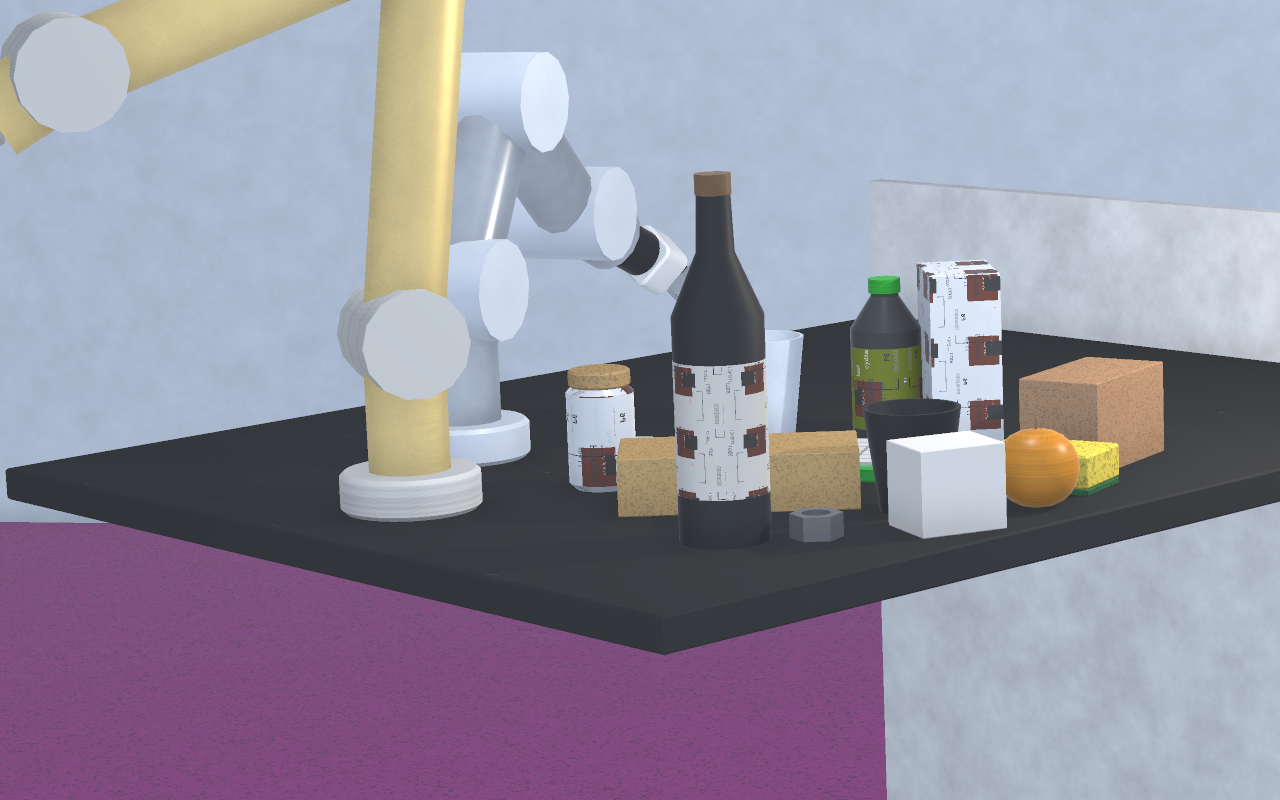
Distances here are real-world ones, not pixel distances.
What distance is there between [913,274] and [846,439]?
1015 millimetres

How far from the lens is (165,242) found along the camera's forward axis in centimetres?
597.2

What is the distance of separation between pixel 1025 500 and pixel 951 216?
1062 mm

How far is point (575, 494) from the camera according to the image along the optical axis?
3078 millimetres

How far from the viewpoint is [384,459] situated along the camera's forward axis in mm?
3011

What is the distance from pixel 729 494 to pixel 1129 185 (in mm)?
2858

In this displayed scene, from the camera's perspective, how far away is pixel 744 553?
110.68 inches

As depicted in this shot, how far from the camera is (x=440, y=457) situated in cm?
301.8

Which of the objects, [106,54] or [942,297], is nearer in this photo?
[106,54]

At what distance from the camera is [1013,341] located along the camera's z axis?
150.50 inches

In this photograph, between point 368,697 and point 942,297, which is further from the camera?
point 368,697

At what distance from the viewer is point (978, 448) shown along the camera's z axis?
2.844 m

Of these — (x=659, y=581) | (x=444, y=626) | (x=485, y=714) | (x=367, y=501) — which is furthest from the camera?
(x=444, y=626)

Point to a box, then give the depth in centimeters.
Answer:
(963, 341), 318.8 centimeters

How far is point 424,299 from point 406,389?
0.257ft

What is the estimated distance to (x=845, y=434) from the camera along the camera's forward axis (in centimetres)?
303.6

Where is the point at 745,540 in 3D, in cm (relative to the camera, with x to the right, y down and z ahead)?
(8.5, 11.4, 283.2)

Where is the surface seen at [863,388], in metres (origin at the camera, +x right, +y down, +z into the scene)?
(0.207, -0.011, 3.242)
